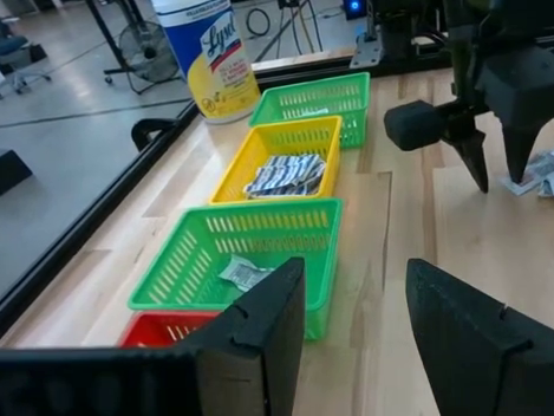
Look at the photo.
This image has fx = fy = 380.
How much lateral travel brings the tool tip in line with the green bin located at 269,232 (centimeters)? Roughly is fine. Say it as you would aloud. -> six centimetres to the left
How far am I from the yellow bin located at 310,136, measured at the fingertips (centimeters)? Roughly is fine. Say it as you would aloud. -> thirty-seven centimetres
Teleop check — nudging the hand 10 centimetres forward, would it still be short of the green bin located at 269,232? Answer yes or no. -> yes
